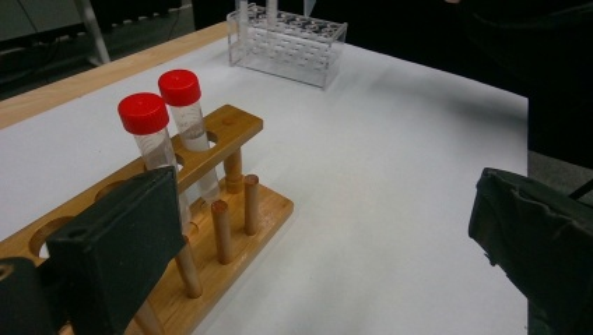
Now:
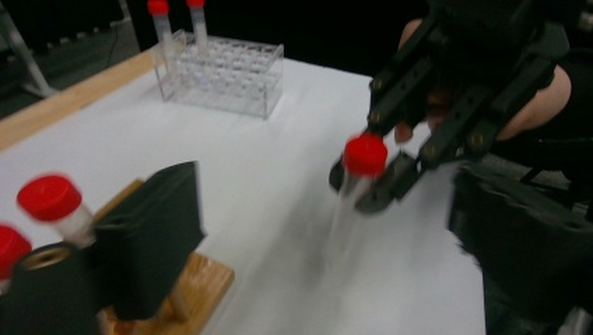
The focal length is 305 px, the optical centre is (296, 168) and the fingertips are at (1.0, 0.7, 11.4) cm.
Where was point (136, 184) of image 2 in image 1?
[226, 107]
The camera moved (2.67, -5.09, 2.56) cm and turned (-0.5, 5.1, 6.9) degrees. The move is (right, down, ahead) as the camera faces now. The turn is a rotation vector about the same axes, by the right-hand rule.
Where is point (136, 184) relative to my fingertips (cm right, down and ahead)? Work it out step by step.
Match in image 1: (226, 107)
Lens distortion: small
Without the rotation = (226, 107) rotated by (0.5, -5.1, -6.9) degrees = (189, 113)
Parallax in y = 113 - 184 = -71 px
Pixels from centre = 113 - 168 = -55 px
Depth = (focal length × move down - pixels from centre × move ahead) / parallax = (305 × (-5.09) - (-55) × 2.56) / (-71) = (-1552.45 - (-140.8)) / (-71) = -1411.65 / (-71) = 19.9 cm
Right of the camera = (x - centre x) × depth / focal length = (136 - 296) × 19.9 / 305 = -10.4 cm
Down from the camera = (y - centre y) × depth / focal length = (184 - 168) × 19.9 / 305 = 1.0 cm
From the fingertips = (right, down, depth) - fingertips = (-10.4, 1.0, 19.9) - (1.0, 0.7, 11.4) = (-11.4, 0.3, 8.5) cm
Between the fingers? no
